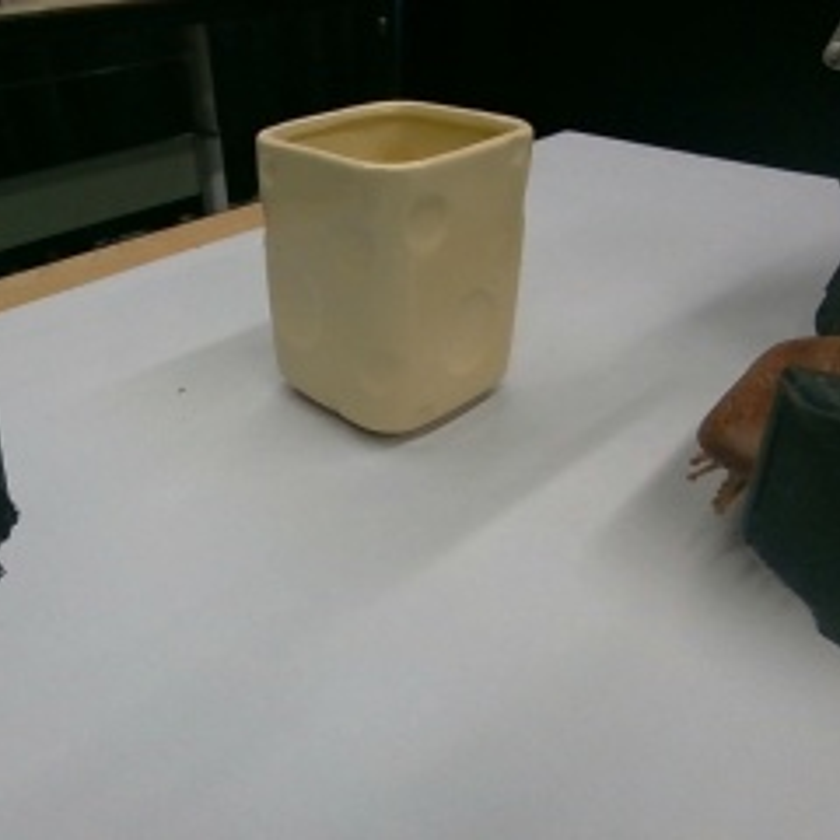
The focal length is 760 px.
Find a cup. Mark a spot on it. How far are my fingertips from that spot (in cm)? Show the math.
Where the fingertips would meet: at (390, 434), depth: about 11.2 cm
Cup: at (390, 176), depth: about 24.1 cm
Forward = object depth - fingertip depth = 24.1 - 11.2 = 12.9 cm
Right of the fingertips: about 1.2 cm
Down from the fingertips: about -7.9 cm
Distance = sqrt(forward^2 + right^2 + down^2) = sqrt(12.9^2 + 1.2^2 + (-7.9)^2) = 15.2 cm
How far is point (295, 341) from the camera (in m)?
0.31
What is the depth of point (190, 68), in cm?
171.4
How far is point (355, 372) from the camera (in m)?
0.29
